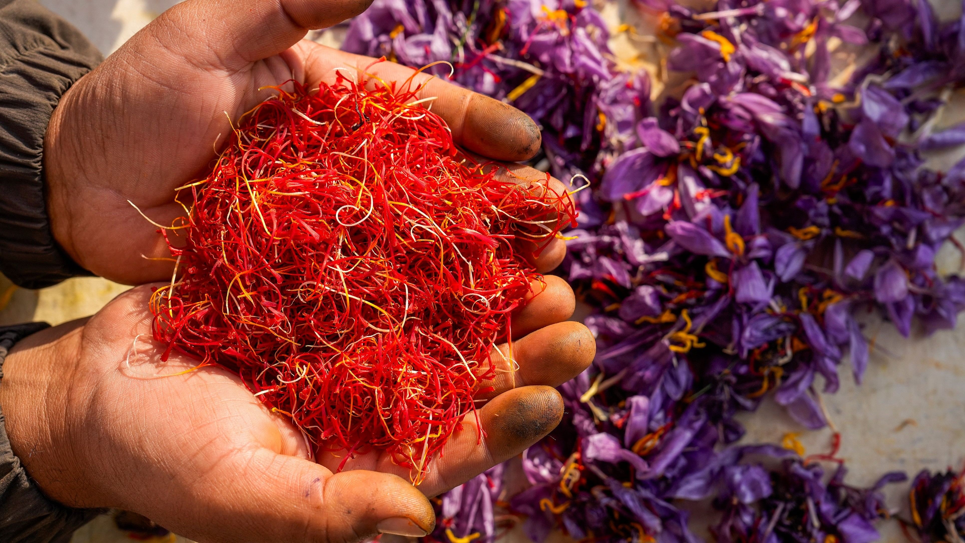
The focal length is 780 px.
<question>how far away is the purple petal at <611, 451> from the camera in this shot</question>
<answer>30.8 centimeters.</answer>
